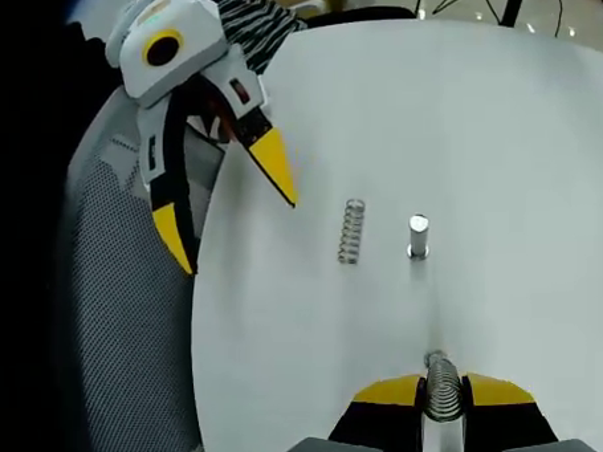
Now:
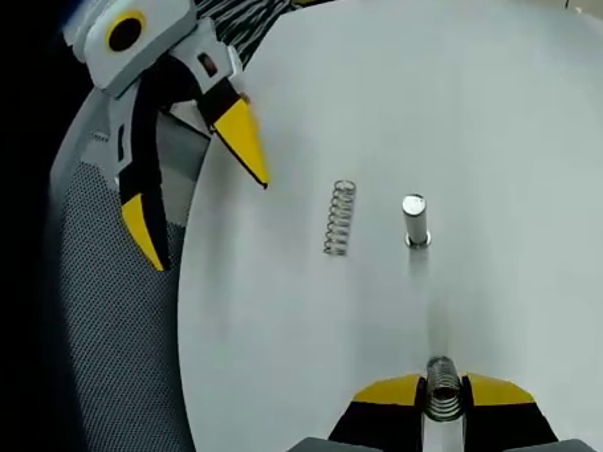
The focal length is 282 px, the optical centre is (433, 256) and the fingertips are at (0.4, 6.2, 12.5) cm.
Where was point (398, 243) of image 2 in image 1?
[400, 254]
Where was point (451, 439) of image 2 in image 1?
[450, 438]
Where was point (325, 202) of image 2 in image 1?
[338, 217]
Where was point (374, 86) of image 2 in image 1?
[379, 113]
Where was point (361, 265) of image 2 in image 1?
[368, 274]
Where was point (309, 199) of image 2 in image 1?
[323, 214]
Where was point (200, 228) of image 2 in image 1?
[217, 235]
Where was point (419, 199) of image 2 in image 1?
[423, 218]
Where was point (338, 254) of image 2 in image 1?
[350, 263]
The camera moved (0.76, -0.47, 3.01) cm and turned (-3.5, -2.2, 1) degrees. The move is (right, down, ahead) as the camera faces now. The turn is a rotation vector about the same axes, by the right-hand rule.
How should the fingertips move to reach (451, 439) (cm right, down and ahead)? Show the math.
Same point in image 1: (450, 438)
Lens distortion: too large to triangulate
Depth by eye ≈ 15.5 cm
Right of the camera ≈ 1.1 cm
Down from the camera ≈ 11.9 cm
Offset = (right, down, depth) − fingertips = (1.1, 11.9, 15.5) − (0.4, 6.2, 12.5) = (0.7, 5.7, 3.0) cm
Between the fingers? no
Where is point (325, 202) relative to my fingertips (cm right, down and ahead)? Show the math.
Same point in image 1: (338, 217)
Lens distortion: too large to triangulate
Depth by eye ≈ 19.2 cm
Right of the camera ≈ -7.9 cm
Down from the camera ≈ -4.0 cm
Offset = (right, down, depth) − fingertips = (-7.9, -4.0, 19.2) − (0.4, 6.2, 12.5) = (-8.3, -10.2, 6.7) cm
Between the fingers? no
